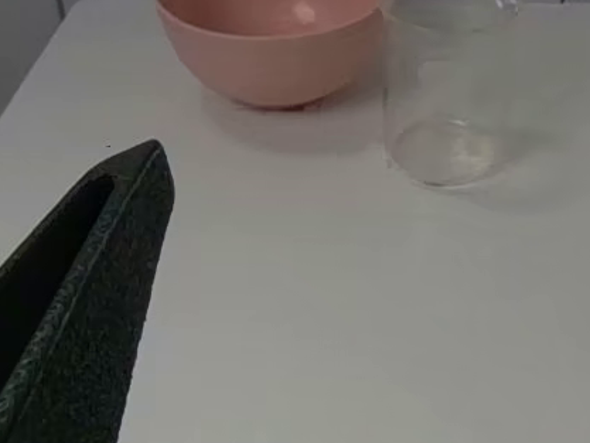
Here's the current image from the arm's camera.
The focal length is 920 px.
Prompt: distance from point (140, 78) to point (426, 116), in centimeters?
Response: 21.4 centimeters

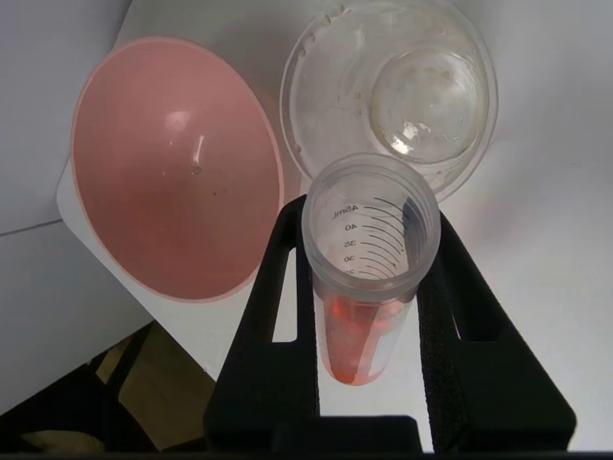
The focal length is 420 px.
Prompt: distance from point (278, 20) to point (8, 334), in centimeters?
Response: 46.7 centimeters

